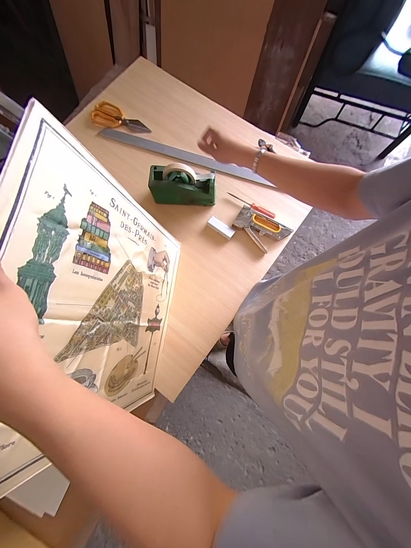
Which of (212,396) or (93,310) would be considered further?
(212,396)

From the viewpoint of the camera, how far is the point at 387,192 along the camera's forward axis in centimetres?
28.1

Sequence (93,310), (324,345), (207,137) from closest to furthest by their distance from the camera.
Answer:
(324,345), (93,310), (207,137)

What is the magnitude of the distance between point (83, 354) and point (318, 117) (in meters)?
2.268

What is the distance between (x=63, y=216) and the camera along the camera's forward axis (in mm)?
270

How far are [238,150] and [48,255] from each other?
0.426 metres

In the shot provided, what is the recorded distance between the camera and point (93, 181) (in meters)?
0.312

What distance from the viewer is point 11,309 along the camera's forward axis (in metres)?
0.168

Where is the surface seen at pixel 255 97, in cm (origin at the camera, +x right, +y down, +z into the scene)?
(31.3, -109.9, 124.4)

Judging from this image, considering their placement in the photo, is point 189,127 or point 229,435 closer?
point 189,127

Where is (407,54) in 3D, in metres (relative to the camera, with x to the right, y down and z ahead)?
(1.119, -1.211, 1.103)

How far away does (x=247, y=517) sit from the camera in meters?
0.168

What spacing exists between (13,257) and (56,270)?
1.95 inches

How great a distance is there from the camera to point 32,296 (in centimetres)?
24.2

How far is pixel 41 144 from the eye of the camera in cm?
24.0

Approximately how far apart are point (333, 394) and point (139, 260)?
39.9cm

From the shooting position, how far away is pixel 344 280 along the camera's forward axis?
0.270m

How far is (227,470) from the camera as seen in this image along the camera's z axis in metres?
1.137

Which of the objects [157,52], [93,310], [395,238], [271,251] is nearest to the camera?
[395,238]

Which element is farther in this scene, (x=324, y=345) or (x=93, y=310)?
(x=93, y=310)

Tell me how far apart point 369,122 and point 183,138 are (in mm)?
2033

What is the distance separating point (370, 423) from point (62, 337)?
369 mm

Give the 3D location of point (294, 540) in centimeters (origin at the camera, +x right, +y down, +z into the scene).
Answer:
(6.8, 20.3, 15.2)
